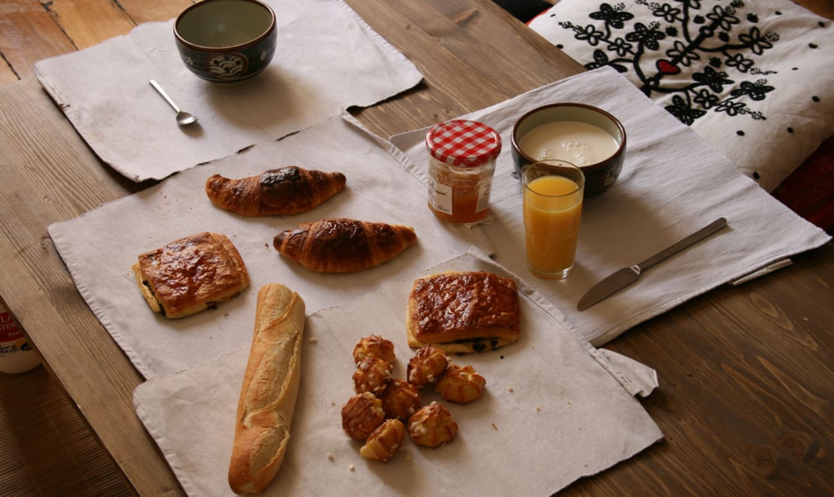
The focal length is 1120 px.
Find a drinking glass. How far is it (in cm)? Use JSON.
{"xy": [552, 216], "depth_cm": 112.7}
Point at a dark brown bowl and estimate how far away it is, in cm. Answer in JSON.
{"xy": [582, 114], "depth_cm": 126.5}
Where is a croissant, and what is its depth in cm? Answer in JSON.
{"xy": [342, 244], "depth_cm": 117.4}
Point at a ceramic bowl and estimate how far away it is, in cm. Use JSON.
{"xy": [572, 142], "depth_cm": 124.6}
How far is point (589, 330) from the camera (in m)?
1.123
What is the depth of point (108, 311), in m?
1.138
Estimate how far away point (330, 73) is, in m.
1.442
